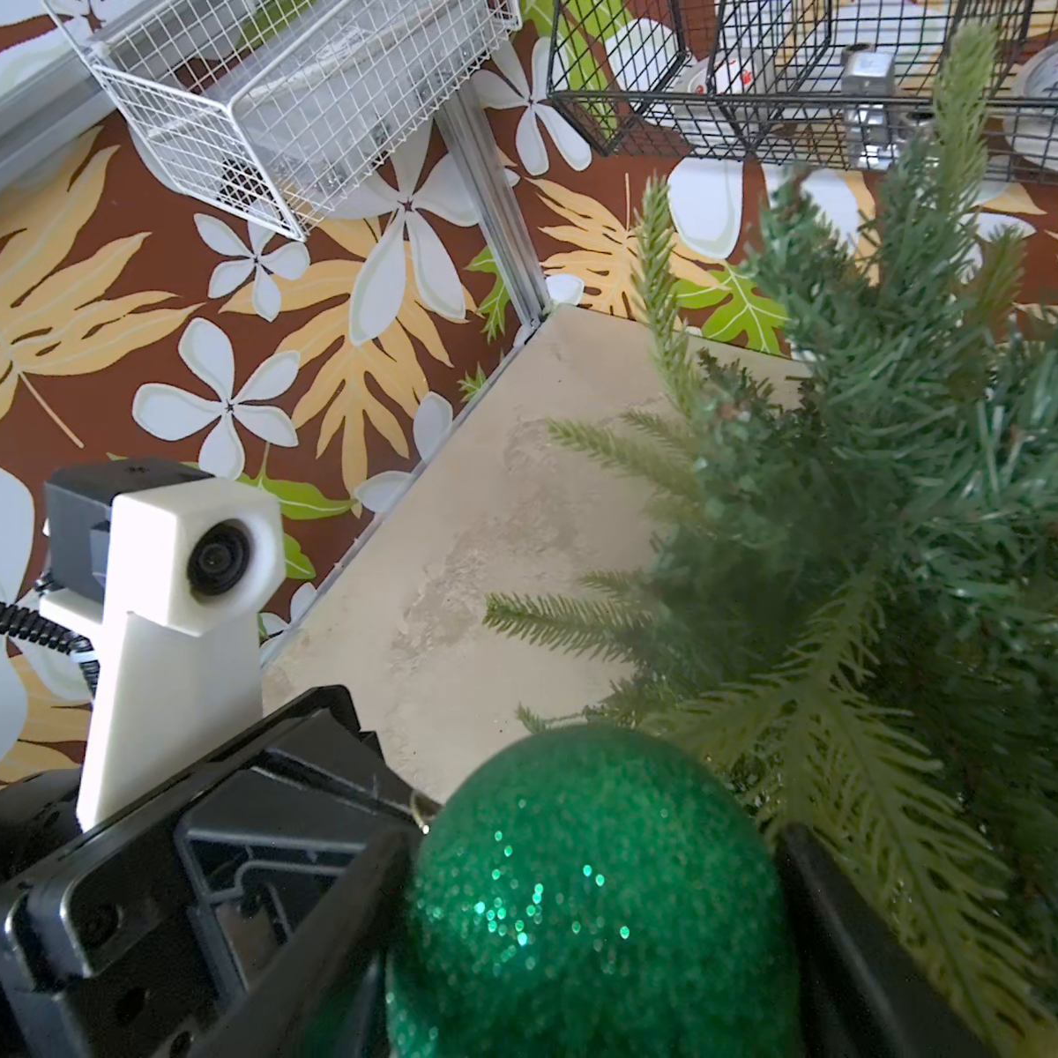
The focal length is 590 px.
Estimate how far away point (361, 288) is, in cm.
62.7
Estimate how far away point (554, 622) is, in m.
0.24
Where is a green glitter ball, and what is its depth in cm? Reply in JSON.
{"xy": [596, 916], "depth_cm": 6.9}
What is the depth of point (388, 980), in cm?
7.5
